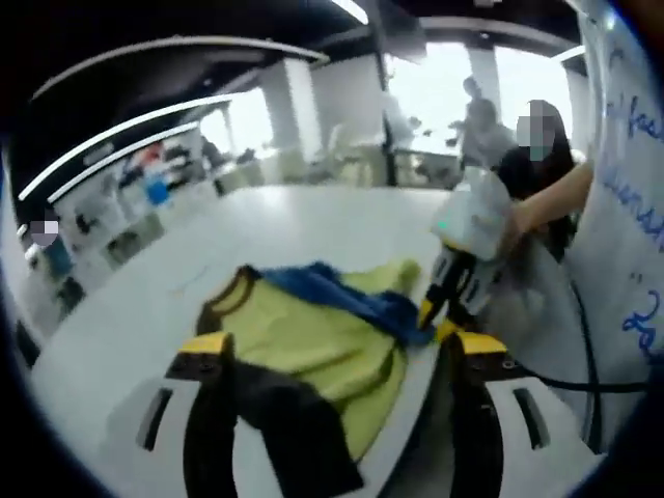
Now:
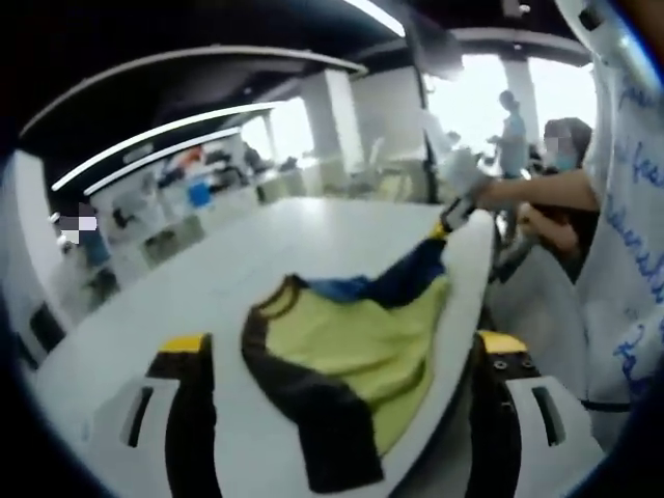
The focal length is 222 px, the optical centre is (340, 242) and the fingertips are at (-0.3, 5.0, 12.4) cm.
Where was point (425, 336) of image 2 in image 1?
[392, 326]
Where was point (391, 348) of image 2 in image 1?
[355, 340]
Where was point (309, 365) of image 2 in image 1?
[267, 364]
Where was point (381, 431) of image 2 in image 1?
[352, 432]
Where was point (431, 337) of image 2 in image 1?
[398, 327]
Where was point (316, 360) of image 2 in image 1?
[274, 357]
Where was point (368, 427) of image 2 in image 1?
[339, 429]
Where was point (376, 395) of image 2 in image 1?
[342, 393]
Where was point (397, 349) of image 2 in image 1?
[362, 340]
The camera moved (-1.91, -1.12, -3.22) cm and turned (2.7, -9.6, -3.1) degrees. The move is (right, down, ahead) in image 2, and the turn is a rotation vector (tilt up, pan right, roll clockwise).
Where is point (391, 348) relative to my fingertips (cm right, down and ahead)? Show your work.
Same point in image 1: (355, 340)
Lens distortion: small
Corrected for the turn = (355, 340) rotated by (-2.7, 9.6, 3.1) degrees = (388, 357)
Shift in y = 357 − 348 = 9 px, too small to triangulate
Estimated depth ≈ 30.9 cm
Right of the camera ≈ 8.0 cm
Down from the camera ≈ 16.3 cm
Offset = (right, down, depth) − fingertips = (8.0, 16.3, 30.9) − (-0.3, 5.0, 12.4) = (8.3, 11.3, 18.5) cm
Between the fingers? no
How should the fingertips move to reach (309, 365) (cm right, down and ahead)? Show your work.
Same point in image 1: (267, 364)
Lens distortion: too large to triangulate
Estimated depth ≈ 30.5 cm
Right of the camera ≈ -4.8 cm
Down from the camera ≈ 19.2 cm
Offset = (right, down, depth) − fingertips = (-4.8, 19.2, 30.5) − (-0.3, 5.0, 12.4) = (-4.5, 14.2, 18.1) cm
Between the fingers? no
